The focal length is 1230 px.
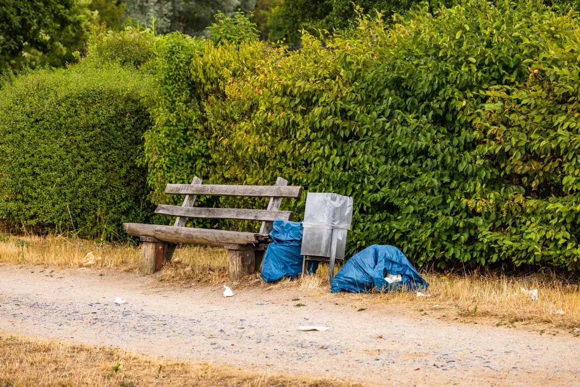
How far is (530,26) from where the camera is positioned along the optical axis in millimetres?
13883

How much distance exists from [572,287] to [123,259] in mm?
7415

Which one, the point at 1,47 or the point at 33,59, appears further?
the point at 33,59

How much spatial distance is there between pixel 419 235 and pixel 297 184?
2596 mm

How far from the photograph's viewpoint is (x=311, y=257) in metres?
13.8

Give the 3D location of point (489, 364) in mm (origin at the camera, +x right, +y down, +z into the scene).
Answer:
(1304, 1117, 8070)

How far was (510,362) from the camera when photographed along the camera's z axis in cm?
818

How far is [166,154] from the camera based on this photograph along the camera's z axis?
19687 mm

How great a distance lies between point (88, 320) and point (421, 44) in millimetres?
5257

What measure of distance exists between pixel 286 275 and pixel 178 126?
6445 millimetres

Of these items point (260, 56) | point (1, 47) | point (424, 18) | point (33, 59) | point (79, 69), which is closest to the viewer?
point (424, 18)

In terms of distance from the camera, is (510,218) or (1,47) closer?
(510,218)

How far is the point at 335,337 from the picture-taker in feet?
31.9

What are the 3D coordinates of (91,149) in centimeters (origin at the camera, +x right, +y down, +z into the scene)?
(-335, -74, 2081)

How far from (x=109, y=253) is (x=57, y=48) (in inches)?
811

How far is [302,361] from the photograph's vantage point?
841 centimetres

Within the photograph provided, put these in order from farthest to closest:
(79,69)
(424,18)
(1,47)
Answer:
(1,47), (79,69), (424,18)

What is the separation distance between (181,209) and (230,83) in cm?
262

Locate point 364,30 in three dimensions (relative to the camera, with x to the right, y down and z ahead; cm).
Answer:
(95, -208, 1577)

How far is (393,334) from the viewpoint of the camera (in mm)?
9773

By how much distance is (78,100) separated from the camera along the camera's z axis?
20797 millimetres

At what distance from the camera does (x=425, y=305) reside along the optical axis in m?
11.6

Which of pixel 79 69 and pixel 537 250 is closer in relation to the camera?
pixel 537 250
